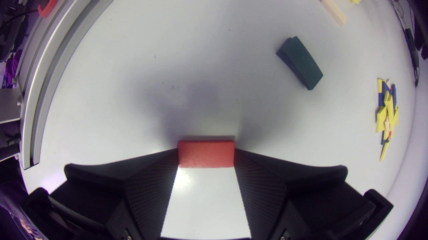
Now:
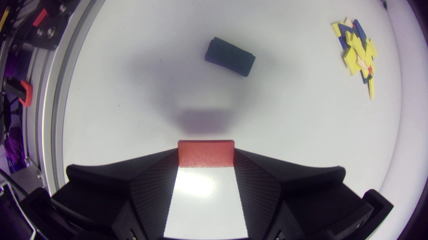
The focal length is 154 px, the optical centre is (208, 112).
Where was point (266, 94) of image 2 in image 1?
[315, 116]
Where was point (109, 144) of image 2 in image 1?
[119, 99]
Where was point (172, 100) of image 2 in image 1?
[226, 78]
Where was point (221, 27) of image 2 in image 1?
[299, 30]
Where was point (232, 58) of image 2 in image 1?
[305, 65]
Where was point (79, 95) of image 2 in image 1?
[108, 27]
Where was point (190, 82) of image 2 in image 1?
[253, 68]
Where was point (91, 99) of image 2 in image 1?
[122, 37]
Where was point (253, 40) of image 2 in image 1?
[321, 58]
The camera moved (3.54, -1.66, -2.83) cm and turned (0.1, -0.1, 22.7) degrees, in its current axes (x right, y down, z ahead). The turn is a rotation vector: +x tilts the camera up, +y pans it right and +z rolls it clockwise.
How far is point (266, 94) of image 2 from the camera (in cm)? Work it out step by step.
In image 1: (315, 116)
Lens distortion: too large to triangulate
Estimated depth ≈ 14.5 cm
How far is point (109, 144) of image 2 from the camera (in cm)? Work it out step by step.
In image 1: (119, 99)
Lens distortion: too large to triangulate
Estimated depth ≈ 13.8 cm
